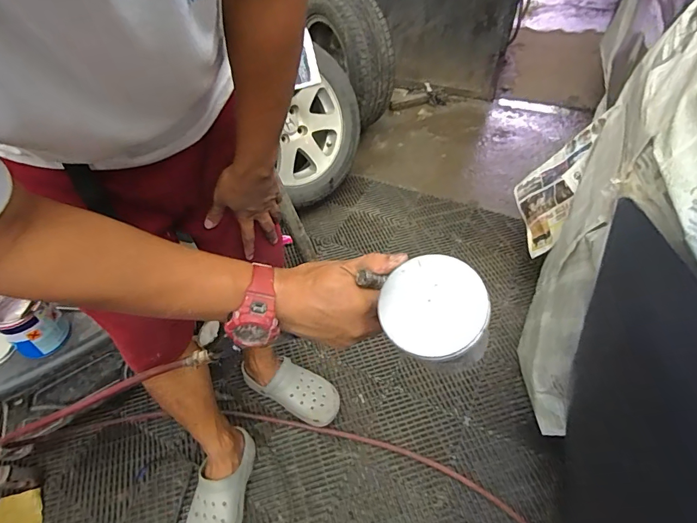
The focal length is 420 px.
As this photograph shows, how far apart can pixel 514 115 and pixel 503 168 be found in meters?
0.476

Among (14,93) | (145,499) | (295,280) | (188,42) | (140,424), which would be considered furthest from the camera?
(140,424)

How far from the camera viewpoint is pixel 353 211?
161.1cm

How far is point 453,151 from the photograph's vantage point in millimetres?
1905

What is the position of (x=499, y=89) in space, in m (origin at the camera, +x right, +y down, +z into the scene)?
(0.767, -0.885, 2.217)

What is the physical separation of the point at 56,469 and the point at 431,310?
1.115m

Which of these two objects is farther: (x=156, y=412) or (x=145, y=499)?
(x=156, y=412)

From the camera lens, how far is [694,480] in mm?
451

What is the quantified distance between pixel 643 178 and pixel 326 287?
1.511 feet

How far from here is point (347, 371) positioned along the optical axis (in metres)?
1.141

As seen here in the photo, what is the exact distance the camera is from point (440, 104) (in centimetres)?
220.1

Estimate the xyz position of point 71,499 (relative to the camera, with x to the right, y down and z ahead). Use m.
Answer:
(-0.649, 0.557, 0.915)

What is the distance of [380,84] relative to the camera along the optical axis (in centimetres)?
172.4

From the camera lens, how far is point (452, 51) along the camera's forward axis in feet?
7.255

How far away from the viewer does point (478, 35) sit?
207.0 cm

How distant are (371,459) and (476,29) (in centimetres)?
194.4

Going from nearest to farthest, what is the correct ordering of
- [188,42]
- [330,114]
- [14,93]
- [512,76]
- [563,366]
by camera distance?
[14,93]
[188,42]
[563,366]
[330,114]
[512,76]

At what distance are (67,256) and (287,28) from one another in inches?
11.26

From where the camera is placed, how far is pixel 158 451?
39.30 inches

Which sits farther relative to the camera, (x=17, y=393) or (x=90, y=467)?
(x=90, y=467)

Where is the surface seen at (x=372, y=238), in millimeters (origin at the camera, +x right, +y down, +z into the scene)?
(85, -83, 1540)

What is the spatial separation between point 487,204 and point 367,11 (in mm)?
879

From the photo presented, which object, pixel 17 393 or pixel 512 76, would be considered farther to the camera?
pixel 512 76
